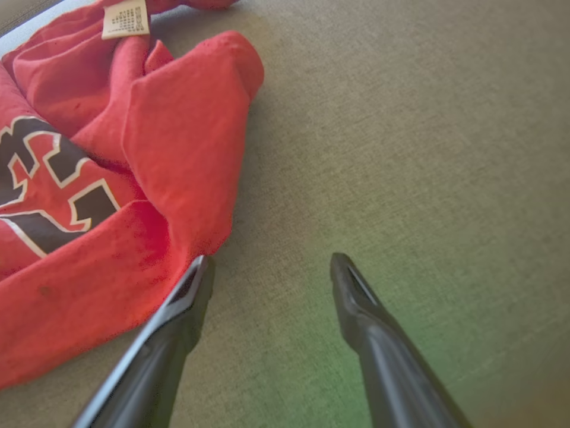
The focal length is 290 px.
> Of point (259,307) and point (384,113), which sits deeper in the scene?
Point (384,113).
> how far is it point (274,336) to point (384,113)
A rough figure will do.
About 5 in.
> In three-dimensional space, how far apart are point (517,298) and point (97,187)? A rough figure will do.
About 8 in.
> If you measured straight from point (474,300) to point (259,307) with a ruler, what would you get? A rough figure will do.
About 4 in.
> Guess how far point (97,187) is from the lens. A rough figure will do.
About 6 in.
